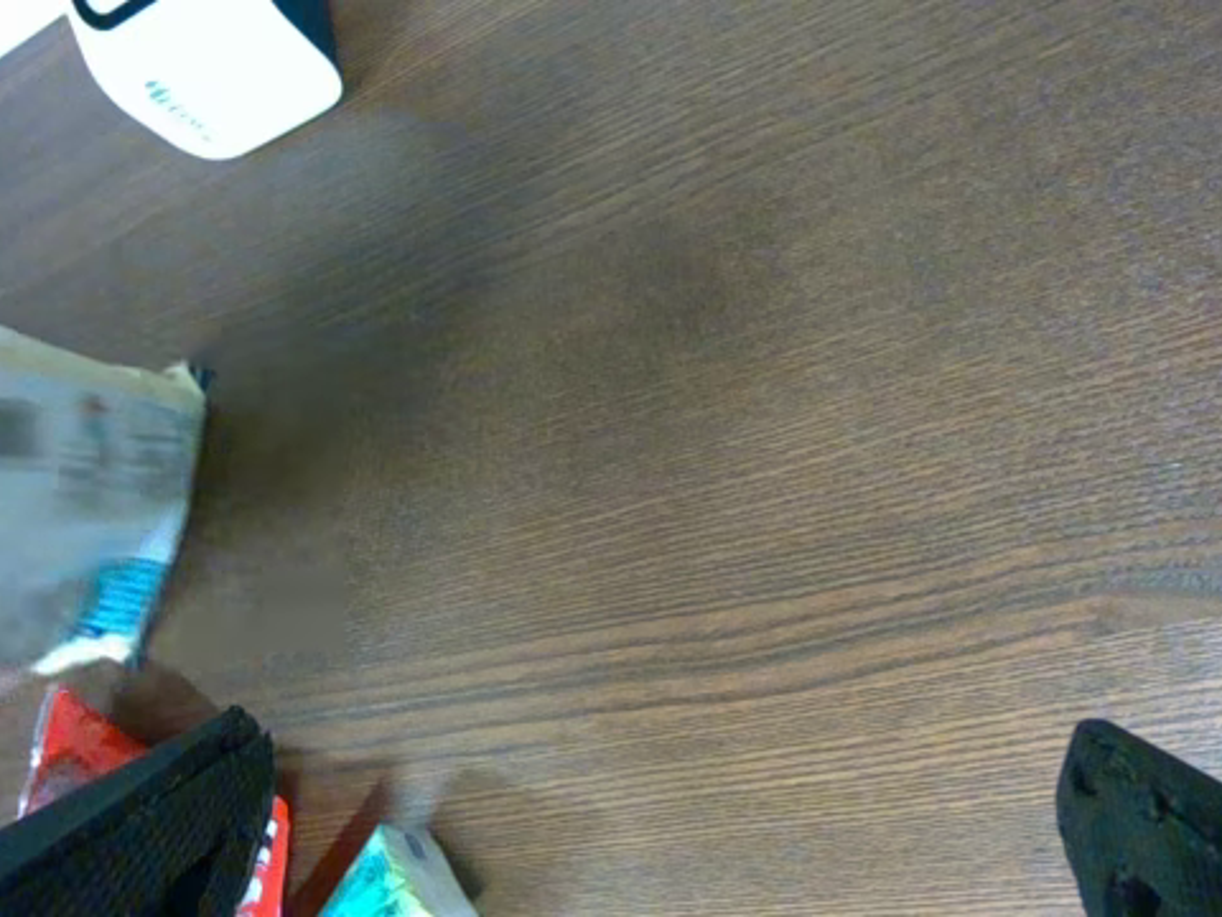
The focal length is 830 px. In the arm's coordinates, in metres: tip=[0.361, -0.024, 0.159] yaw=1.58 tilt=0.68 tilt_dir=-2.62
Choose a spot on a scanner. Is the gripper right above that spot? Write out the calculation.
Scanner: pixel (212, 62)
Where the gripper would land: (869, 652)
Gap right in the picture ≈ -0.239 m
Gap up in the picture ≈ 0.223 m
Picture right, in the arm's axes = (cos(yaw), sin(yaw)) = (cos(1.58), sin(1.58)) = (-0.009, 1.000)
Picture up, in the arm's axes = (-sin(yaw), cos(yaw)) = (-1.000, -0.009)
Move = gap right * picture right + gap up * picture up = -0.239 * (-0.009, 1.000) + 0.223 * (-1.000, -0.009) = (-0.221, -0.241) m
Target = tip + move = (0.361, -0.024) + (-0.221, -0.241) = (0.140, -0.265) m
Length of the move = sqrt((-0.221)^2 + (-0.241)^2) = 0.327 m
Lined up (within 0.02 m)? 0.327 >= 0.02, so no
